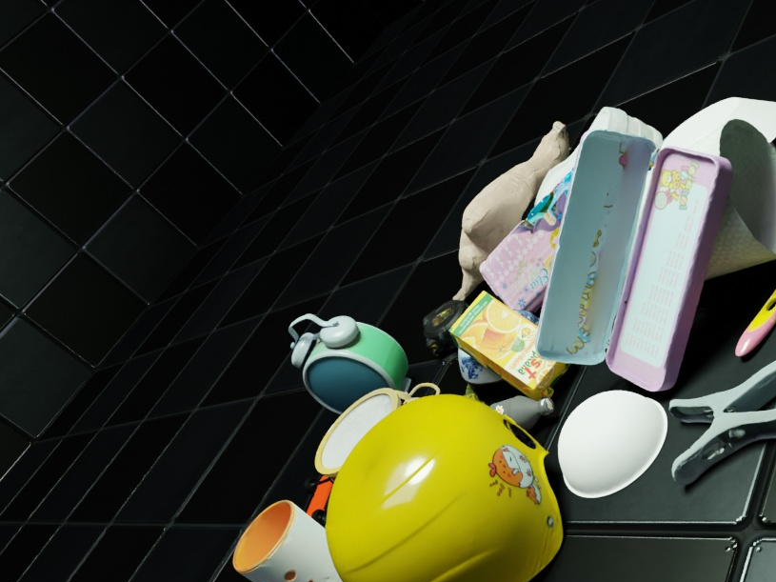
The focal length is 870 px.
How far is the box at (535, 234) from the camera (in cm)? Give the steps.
Opposite edges: (572, 167), (534, 312)
Physical span ≈ 17.2 cm
Span in the image = sqrt((572 - 534)^2 + (312 - 167)^2) = 150 px
Depth = focal length * physical span / span in the image = 870 * 17.2 / 150 = 99.8 cm
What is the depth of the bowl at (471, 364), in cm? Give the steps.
Opposite edges: (459, 371), (537, 320)
Physical span ≈ 10.5 cm
Span in the image = sqrt((537 - 459)^2 + (371 - 320)^2) = 93 px
Depth = focal length * physical span / span in the image = 870 * 10.5 / 93 = 98.2 cm
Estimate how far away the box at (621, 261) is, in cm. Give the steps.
Opposite edges: (667, 147), (613, 373)
Physical span ≈ 20.7 cm
Span in the image = sqrt((667 - 613)^2 + (373 - 147)^2) = 232 px
Depth = focal length * physical span / span in the image = 870 * 20.7 / 232 = 77.6 cm
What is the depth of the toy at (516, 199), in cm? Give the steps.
Opposite edges: (567, 130), (453, 298)
Physical span ≈ 28.0 cm
Span in the image = sqrt((567 - 453)^2 + (298 - 130)^2) = 203 px
Depth = focal length * physical span / span in the image = 870 * 28.0 / 203 = 120.0 cm
